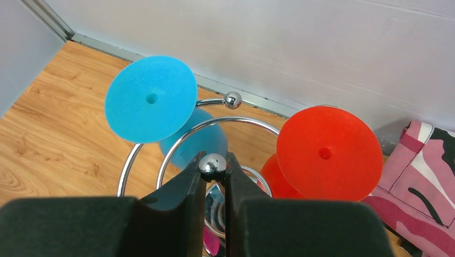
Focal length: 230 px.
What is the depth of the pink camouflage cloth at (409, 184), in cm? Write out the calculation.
Physical size ≈ 16.1 cm
Edges: (409, 125), (409, 241)
Apparent size = 241 - 125 = 116 px
Depth = focal length · physical size / apparent size = 230 · 16.1 / 116 = 31.9 cm
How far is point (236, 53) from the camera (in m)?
0.39
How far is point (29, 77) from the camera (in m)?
0.59
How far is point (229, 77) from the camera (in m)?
0.47
